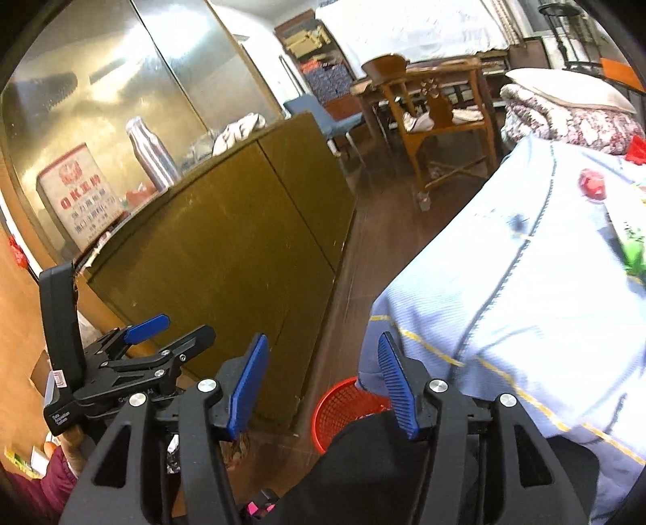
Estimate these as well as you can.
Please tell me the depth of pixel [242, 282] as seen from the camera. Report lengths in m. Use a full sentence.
The estimated depth of pixel [242, 282] from the camera is 0.553 meters.
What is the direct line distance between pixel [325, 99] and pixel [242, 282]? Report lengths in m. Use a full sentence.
A straight line from pixel [325, 99] to pixel [242, 282] would be 3.070 meters long.
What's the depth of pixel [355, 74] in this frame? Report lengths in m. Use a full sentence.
In this image, the depth of pixel [355, 74] is roughly 2.222 meters.
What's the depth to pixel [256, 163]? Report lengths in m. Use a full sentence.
The distance from the camera to pixel [256, 163] comes out to 0.650 meters.
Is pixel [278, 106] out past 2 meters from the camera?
No
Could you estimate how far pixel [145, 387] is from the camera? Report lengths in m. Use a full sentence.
From where the picture was taken, pixel [145, 387] is about 0.107 meters away.
